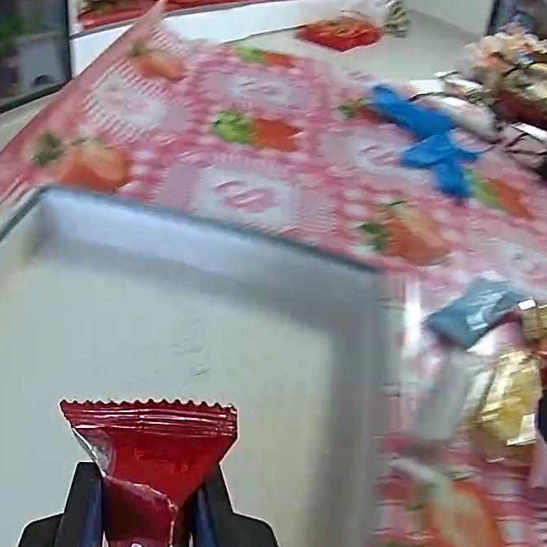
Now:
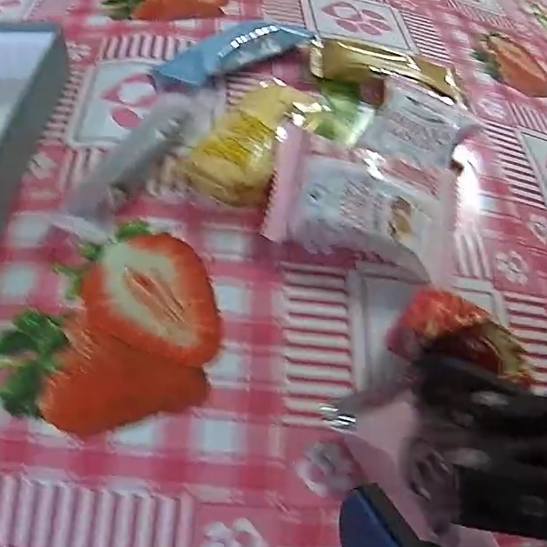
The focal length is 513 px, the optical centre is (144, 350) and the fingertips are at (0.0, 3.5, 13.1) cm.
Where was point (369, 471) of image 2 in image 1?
out of view
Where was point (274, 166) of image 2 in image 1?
[531, 429]
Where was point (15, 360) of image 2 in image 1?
out of view
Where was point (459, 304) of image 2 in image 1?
out of view
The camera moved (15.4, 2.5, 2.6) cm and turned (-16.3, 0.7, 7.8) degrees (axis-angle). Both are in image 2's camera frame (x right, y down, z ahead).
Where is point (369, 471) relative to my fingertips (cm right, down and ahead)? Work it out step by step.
Match in image 1: out of view, so can't triangulate
Estimated depth: about 15.2 cm
Right of the camera: about 7.3 cm
Down from the camera: about 3.9 cm
Offset = (right, down, depth) - fingertips = (7.3, 3.9, 15.2) - (0.0, 3.5, 13.1) = (7.3, 0.4, 2.1) cm
Between the fingers? no
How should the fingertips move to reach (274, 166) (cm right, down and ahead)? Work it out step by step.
Match in image 1: (531, 429)
Lens distortion: too large to triangulate
Estimated depth: about 19.1 cm
Right of the camera: about 5.2 cm
Down from the camera: about -7.3 cm
Offset = (right, down, depth) - fingertips = (5.2, -7.3, 19.1) - (0.0, 3.5, 13.1) = (5.2, -10.8, 6.0) cm
Between the fingers? no
